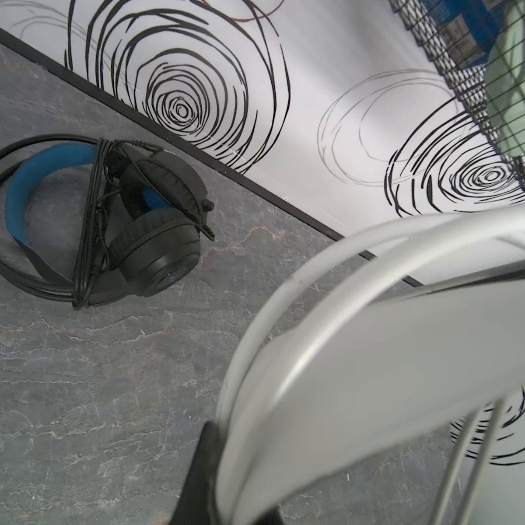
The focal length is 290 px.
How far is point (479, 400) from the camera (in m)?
0.06
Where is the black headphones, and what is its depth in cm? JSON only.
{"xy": [152, 254], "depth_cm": 27.4}
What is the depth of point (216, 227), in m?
0.44
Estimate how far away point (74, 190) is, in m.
0.34
